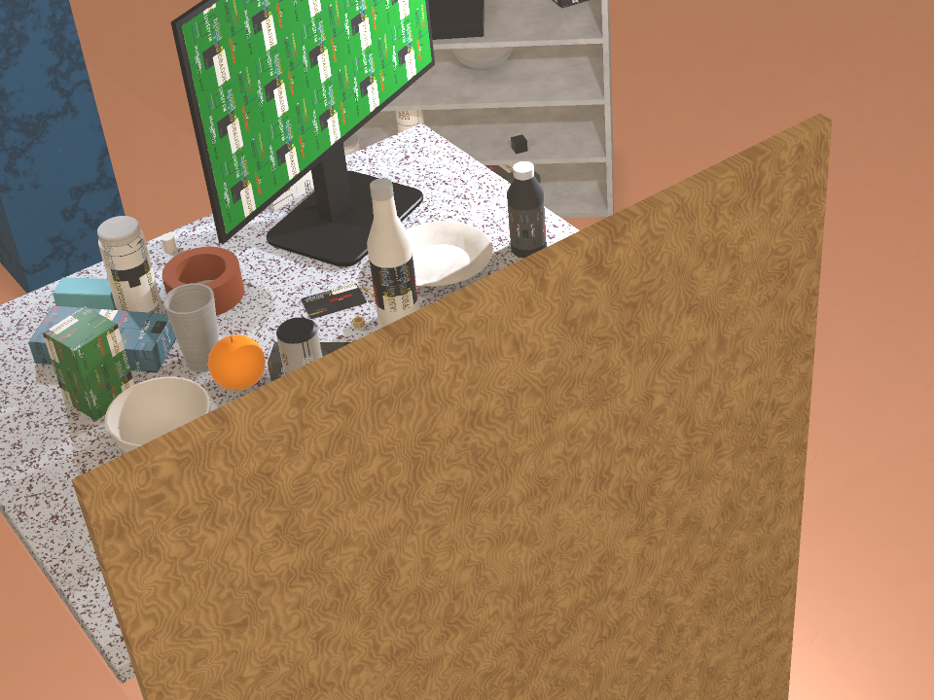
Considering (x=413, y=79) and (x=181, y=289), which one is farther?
(x=413, y=79)

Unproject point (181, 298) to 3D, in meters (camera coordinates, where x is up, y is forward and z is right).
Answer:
(0.070, 2.166, -0.393)

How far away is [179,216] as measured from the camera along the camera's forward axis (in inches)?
160.00

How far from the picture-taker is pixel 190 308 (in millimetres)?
2180

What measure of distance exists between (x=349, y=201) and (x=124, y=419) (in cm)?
56.7

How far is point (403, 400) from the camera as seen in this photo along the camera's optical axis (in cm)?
162.3

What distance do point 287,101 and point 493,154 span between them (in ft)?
5.448

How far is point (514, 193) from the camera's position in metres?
2.274

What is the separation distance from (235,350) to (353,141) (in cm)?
185.0

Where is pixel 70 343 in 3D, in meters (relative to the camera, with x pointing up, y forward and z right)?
(0.008, 2.059, -0.518)

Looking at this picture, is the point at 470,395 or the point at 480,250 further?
the point at 480,250

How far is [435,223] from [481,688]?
0.750m

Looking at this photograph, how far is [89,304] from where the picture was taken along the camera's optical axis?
231.5 cm

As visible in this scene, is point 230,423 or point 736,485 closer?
point 230,423

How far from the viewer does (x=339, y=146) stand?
2387 mm

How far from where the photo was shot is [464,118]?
3995 millimetres

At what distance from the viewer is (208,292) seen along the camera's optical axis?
2153 millimetres
